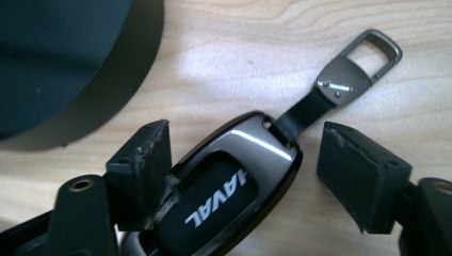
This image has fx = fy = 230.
Input: what depth is the grey metal clasp at
A) 0.052 m
B) 0.102 m
Output: B
Input: how wide is the grey metal clasp, more than 0.01 m?
A) No
B) Yes
Output: B
Input: Estimate the distance that separates the dark key fob @ (236,173) and the grey metal clasp @ (342,82).
A) 0.095 m
B) 0.040 m
C) 0.062 m
D) 0.147 m
Output: C
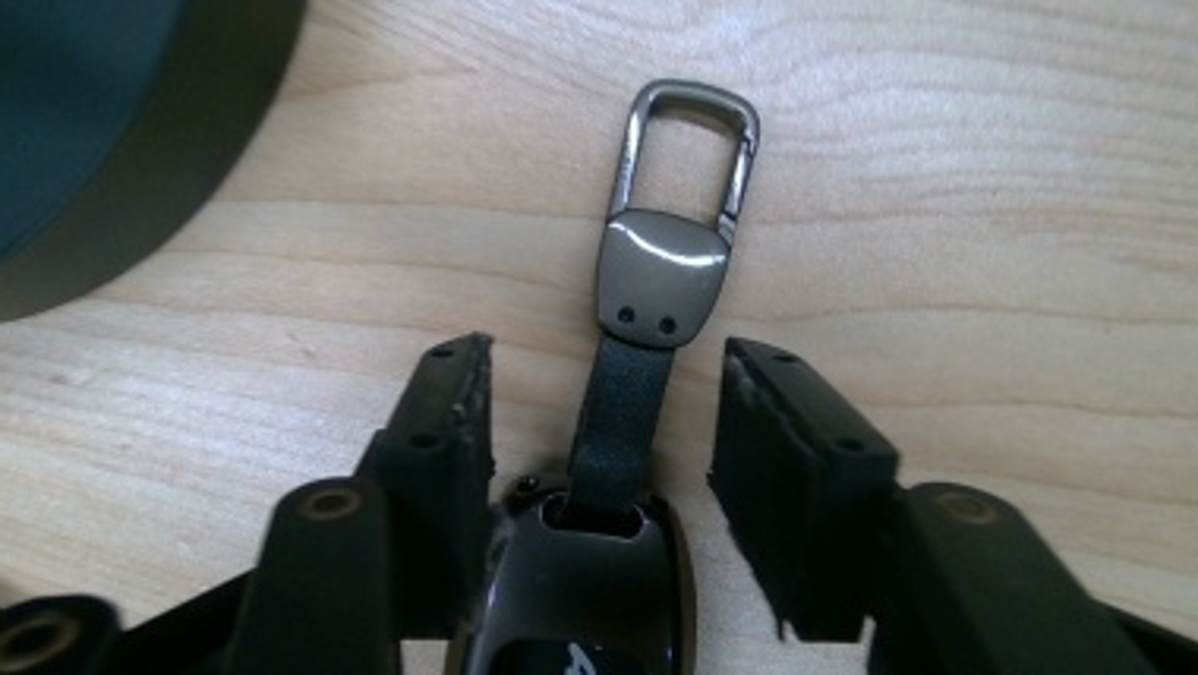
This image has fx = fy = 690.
Input: what depth is the grey metal clasp at
A) 0.049 m
B) 0.093 m
Output: B
Input: Estimate the distance that separates the carabiner keychain @ (572,654) and the grey metal clasp @ (660,253).
A) 0.054 m
B) 0.113 m
Output: A
